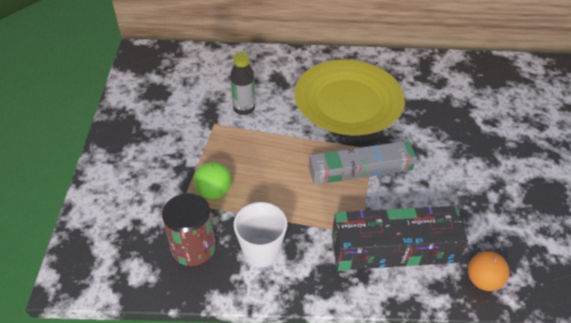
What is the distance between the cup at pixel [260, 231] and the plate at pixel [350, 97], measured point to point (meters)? I get 0.397 m.
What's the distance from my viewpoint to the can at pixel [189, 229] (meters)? Roughly 0.827 m.
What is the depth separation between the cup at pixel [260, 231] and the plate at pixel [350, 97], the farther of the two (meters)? Depth difference is 0.244 m.
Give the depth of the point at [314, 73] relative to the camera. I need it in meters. It's about 1.205 m away.
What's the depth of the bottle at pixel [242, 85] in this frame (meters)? Approximately 1.077 m.
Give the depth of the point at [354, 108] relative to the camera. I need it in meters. Its depth is about 1.152 m.
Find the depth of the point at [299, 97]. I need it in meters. I'd say 1.152 m.
